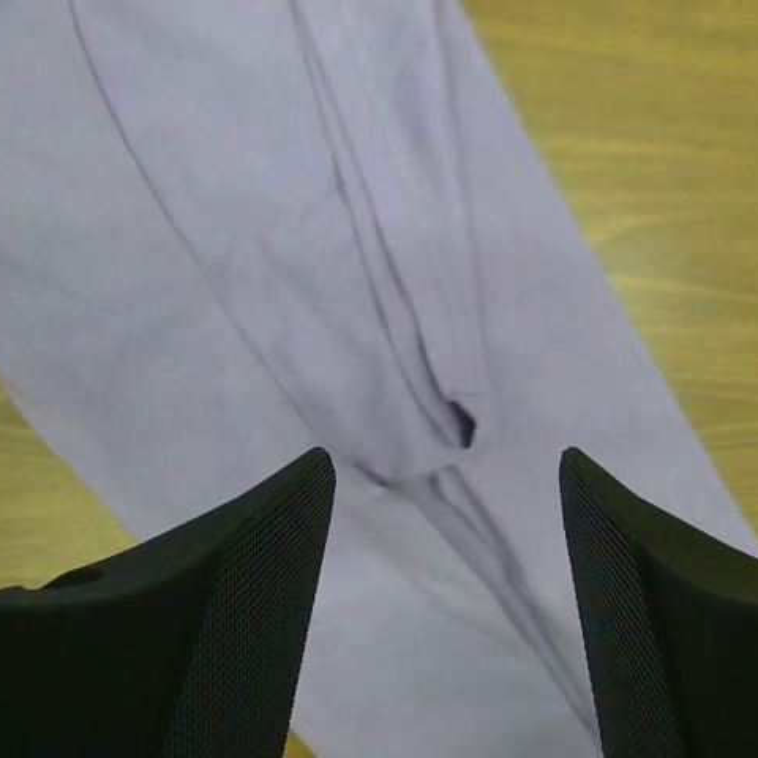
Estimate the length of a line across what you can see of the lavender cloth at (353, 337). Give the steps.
Physical size ≈ 22.1 cm
Endpoints: (89, 485), (570, 216)
Size in pixels = √((570 − 89)² + (485 − 216)²) = 551 px
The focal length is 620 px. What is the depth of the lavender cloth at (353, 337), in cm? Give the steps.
Depth = focal length × physical size / size in pixels = 620 × 22.1 / 551 = 24.9 cm
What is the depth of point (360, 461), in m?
0.26
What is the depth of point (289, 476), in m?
0.12
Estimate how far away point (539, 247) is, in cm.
26.1
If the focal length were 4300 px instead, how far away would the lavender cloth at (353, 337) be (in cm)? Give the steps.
Depth = focal length × physical size / size in pixels = 4300 × 22.1 / 551 = 172.5 cm
